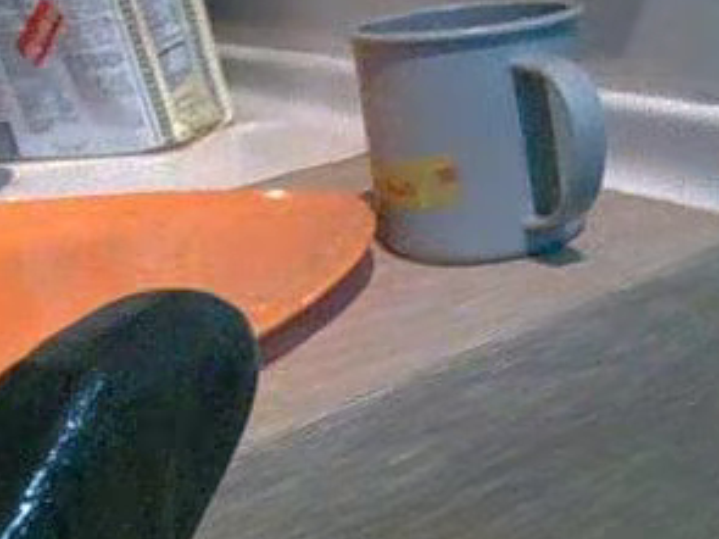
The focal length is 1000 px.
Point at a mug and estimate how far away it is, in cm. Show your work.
Location: (483, 118)
Edge pixels: (372, 147), (601, 114)
Apparent span = √((601 - 372)² + (147 - 114)²) = 231 px
Actual span ≈ 7.8 cm
Depth = focal length × actual span / apparent span = 1000 × 7.8 / 231 = 33.8 cm
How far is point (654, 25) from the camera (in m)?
0.385
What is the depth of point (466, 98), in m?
0.310
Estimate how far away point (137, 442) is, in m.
0.077
